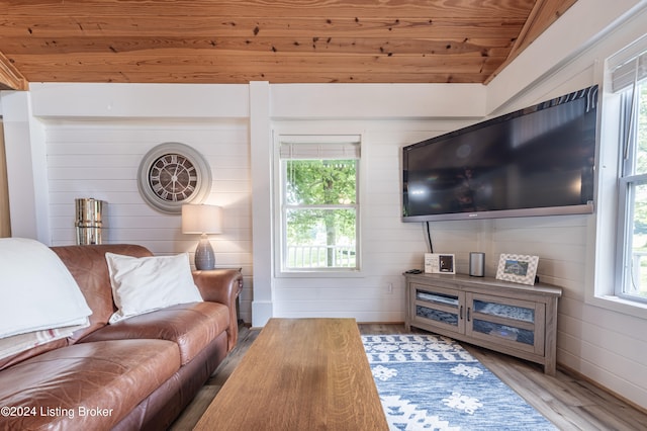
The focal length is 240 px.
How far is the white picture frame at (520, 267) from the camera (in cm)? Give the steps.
Edge pixels: (497, 264), (537, 271)
True size ~ 33.0 cm
Size in pixels = sqrt((537 - 497)**2 + (271 - 264)**2) = 41 px
Depth = focal length * true size / size in pixels = 240 * 33.0 / 41 = 193.2 cm
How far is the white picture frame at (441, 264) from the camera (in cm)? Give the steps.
Edge pixels: (423, 262), (455, 263)
True size ~ 32.0 cm
Size in pixels = sqrt((455 - 423)**2 + (263 - 262)**2) = 32 px
Depth = focal length * true size / size in pixels = 240 * 32.0 / 32 = 240.0 cm
